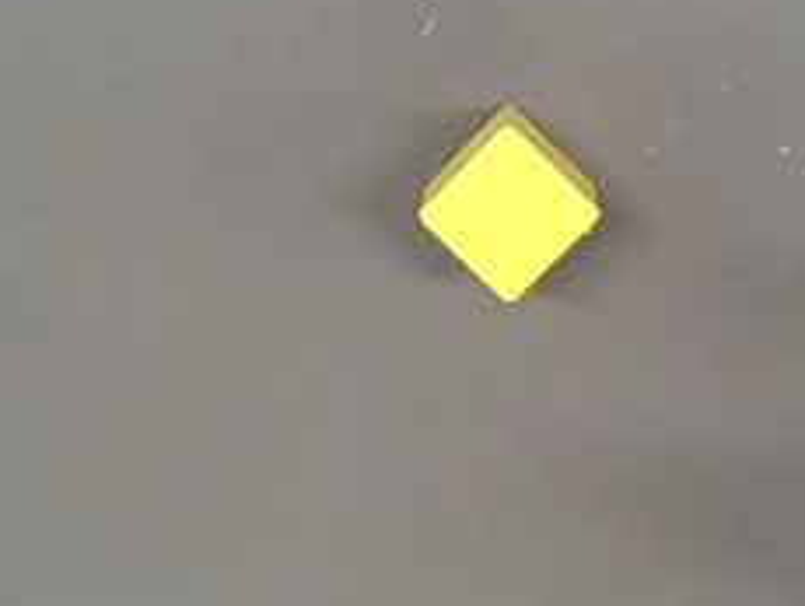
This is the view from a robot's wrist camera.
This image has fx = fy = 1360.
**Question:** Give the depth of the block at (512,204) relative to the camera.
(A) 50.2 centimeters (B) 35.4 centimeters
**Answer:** A

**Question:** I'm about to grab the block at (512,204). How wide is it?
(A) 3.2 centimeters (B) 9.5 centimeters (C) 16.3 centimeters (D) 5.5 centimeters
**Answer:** D

